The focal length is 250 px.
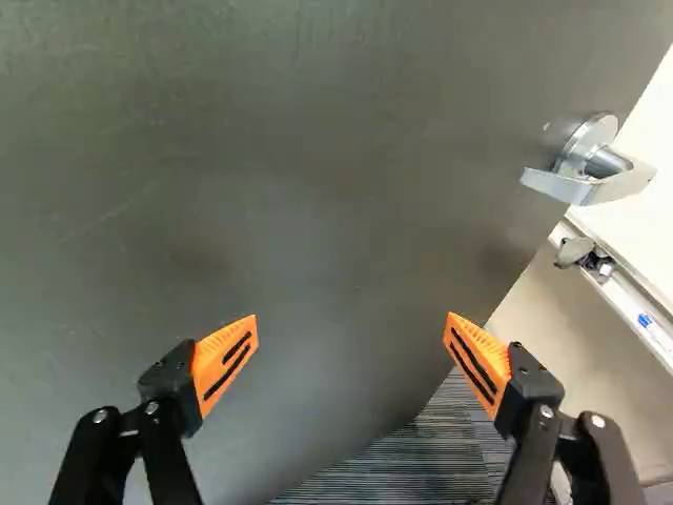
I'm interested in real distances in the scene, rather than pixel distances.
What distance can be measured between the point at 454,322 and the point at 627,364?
0.94 metres

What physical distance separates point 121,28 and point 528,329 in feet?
4.40

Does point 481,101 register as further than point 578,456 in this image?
Yes

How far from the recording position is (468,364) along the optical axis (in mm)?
150

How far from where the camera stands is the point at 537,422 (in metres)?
0.10

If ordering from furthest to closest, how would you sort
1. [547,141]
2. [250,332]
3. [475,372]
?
[547,141] → [250,332] → [475,372]

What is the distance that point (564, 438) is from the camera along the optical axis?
0.318 ft

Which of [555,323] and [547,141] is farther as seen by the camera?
[555,323]

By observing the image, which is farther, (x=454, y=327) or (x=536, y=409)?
(x=454, y=327)

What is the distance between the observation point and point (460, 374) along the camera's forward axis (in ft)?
3.67

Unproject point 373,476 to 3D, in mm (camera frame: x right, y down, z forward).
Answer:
(96, 720, 841)

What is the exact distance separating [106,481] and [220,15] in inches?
8.03

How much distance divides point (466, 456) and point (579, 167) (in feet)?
3.39

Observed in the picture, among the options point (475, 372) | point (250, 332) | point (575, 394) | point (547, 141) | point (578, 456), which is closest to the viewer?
point (578, 456)

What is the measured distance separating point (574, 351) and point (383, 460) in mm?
769

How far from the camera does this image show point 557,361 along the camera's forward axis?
35.79 inches

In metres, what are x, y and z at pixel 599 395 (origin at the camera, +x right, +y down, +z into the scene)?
(0.796, 0.409, 0.756)

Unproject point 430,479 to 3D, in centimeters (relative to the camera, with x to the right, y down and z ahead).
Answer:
(29.0, 73.5, 84.2)

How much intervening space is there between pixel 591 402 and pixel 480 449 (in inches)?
15.90

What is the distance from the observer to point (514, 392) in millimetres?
109

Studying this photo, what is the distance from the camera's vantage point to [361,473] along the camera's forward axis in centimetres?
84.3

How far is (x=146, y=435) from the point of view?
0.308ft

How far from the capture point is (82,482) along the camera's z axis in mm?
76
